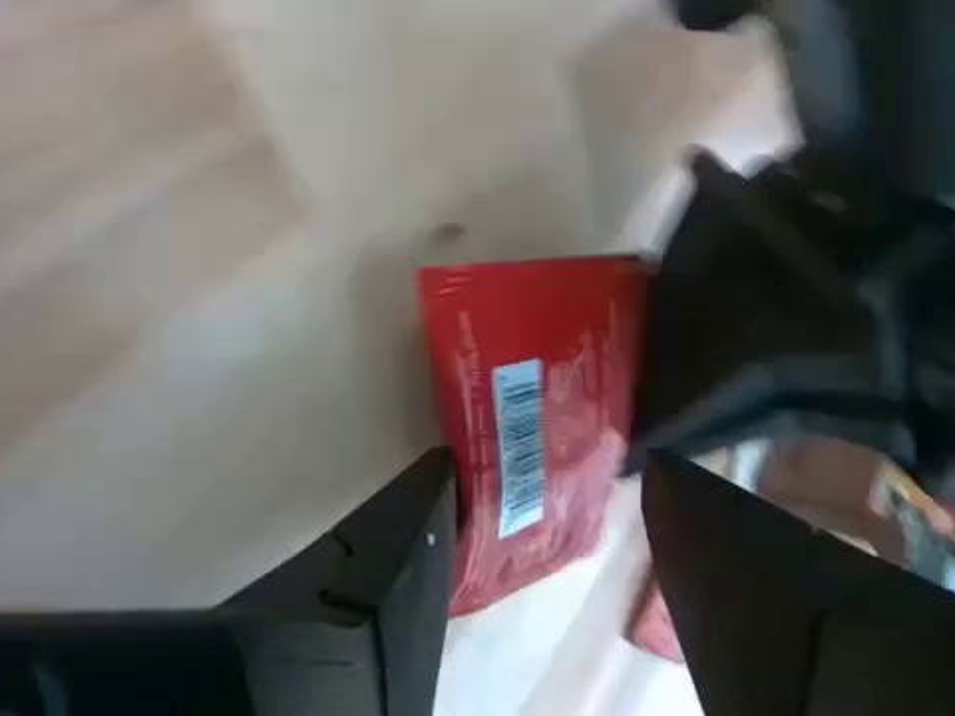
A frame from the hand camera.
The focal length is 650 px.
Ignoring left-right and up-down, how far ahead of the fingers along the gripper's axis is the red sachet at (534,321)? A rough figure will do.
~2 centimeters.
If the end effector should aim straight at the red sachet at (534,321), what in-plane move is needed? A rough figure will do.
Left: 0 centimeters, up: 2 centimeters.
